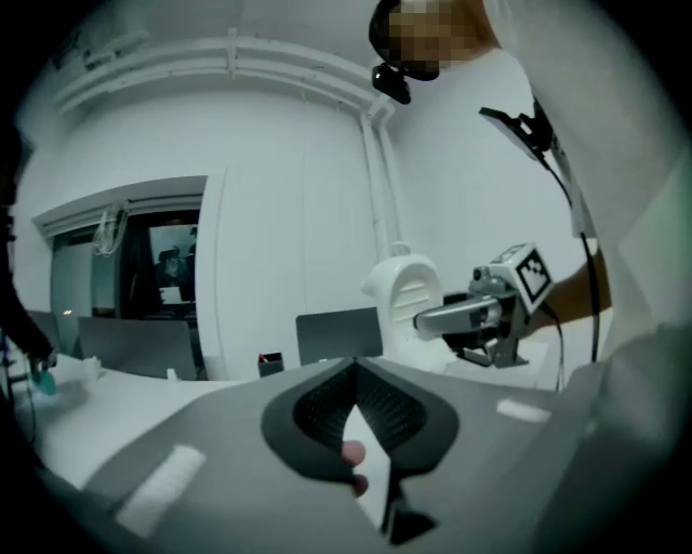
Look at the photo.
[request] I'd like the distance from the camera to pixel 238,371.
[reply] The scene depth at pixel 238,371 is 0.661 m.
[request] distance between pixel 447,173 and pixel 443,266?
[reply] Between pixel 447,173 and pixel 443,266, the distance is 0.645 m.
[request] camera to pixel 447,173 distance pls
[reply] Seen from the camera, pixel 447,173 lies at a depth of 0.901 m.
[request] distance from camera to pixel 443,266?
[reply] The camera is separated from pixel 443,266 by 0.978 m.
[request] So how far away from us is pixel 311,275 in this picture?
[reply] The estimated depth of pixel 311,275 from the camera is 0.893 m.
